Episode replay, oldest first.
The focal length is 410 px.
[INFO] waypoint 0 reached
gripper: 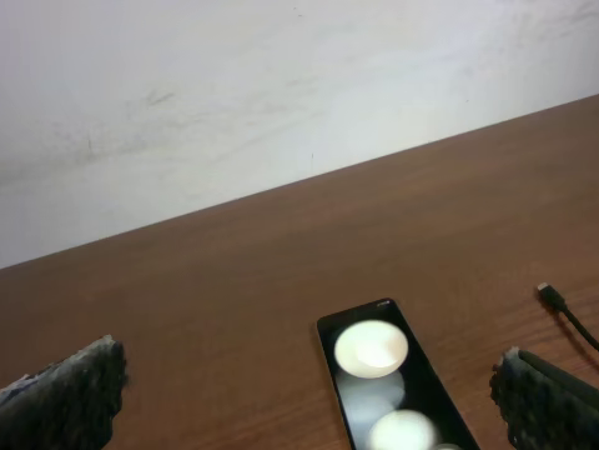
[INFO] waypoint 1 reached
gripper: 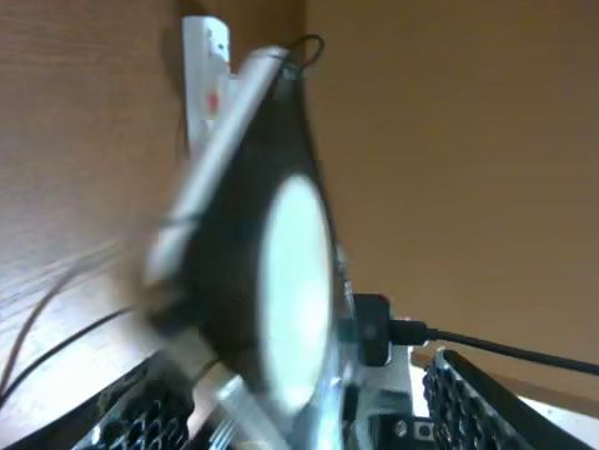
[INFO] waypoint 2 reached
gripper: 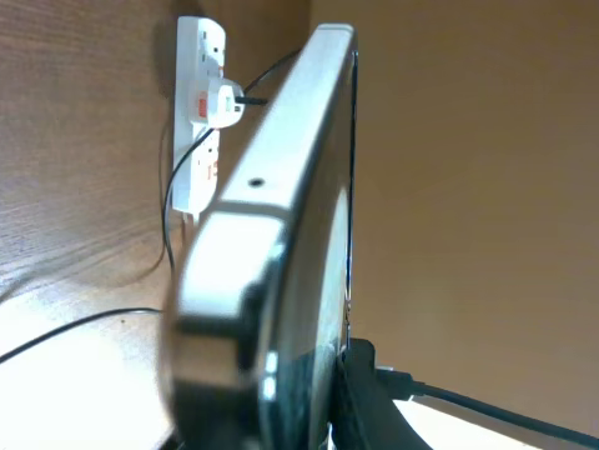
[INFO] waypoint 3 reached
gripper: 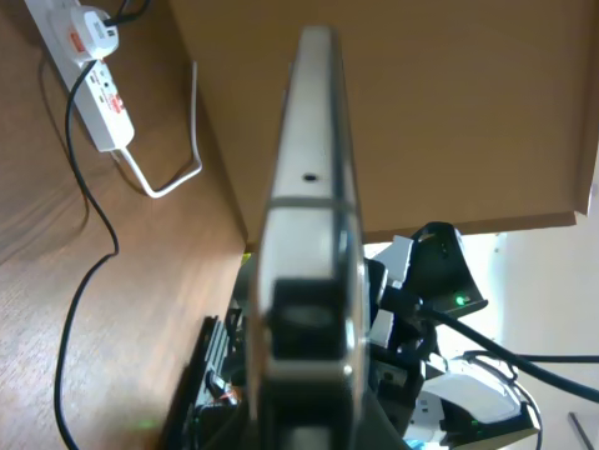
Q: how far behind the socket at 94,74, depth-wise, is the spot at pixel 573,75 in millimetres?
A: Looks like 254 millimetres.
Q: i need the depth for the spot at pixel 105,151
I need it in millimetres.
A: Roughly 511 millimetres from the viewpoint.
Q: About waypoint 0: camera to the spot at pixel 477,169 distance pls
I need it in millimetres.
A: It's 540 millimetres away.
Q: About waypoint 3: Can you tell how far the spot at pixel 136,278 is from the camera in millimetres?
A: Depth: 534 millimetres.
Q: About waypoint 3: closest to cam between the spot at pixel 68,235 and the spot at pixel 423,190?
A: The closer one is the spot at pixel 68,235.
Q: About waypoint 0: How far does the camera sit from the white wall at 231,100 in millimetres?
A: Approximately 574 millimetres.
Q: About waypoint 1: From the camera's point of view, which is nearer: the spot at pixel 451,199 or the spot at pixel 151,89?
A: Looks like the spot at pixel 151,89.
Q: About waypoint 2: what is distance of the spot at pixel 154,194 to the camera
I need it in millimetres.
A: The camera is 437 millimetres from the spot at pixel 154,194.
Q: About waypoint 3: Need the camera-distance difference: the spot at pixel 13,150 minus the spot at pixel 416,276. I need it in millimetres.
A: Just about 95 millimetres.
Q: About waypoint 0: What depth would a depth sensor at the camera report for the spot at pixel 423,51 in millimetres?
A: Roughly 590 millimetres.
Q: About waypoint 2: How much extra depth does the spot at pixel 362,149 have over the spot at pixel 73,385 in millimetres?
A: Depth difference is 400 millimetres.
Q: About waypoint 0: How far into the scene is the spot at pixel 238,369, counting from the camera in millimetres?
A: Looks like 333 millimetres.
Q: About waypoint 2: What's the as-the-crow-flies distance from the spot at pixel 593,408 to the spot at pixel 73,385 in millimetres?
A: Straight line: 838 millimetres.
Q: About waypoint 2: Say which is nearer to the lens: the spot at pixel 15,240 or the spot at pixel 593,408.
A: The closer one is the spot at pixel 15,240.
